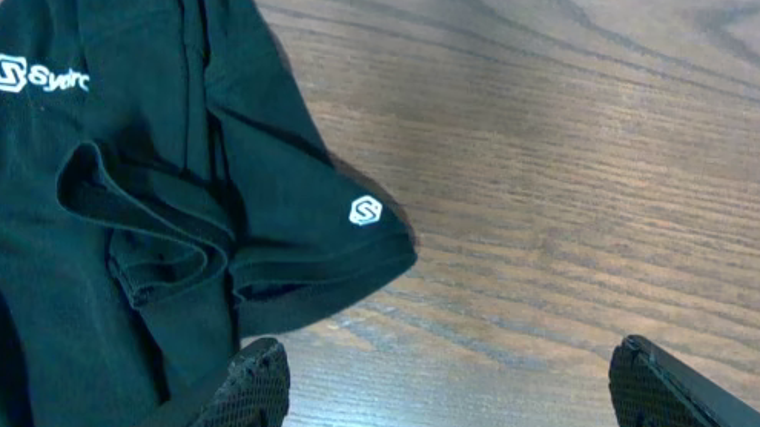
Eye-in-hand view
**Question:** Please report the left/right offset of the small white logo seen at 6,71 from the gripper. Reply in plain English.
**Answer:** 0.260 metres left.

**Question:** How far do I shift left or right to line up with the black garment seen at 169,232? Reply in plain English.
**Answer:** 0.143 metres left, roughly.

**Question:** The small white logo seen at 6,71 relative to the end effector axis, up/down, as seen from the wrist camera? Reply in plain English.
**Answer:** Around 0.006 metres up, I think.

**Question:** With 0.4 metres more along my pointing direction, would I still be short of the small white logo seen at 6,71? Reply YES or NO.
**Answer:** NO

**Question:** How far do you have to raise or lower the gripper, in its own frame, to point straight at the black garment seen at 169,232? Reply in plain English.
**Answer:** The gripper should go 0.059 metres down.

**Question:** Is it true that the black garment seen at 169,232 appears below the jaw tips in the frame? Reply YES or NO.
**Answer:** NO.

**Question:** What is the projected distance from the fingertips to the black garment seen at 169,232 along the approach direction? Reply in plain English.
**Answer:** Approximately 0.145 metres.

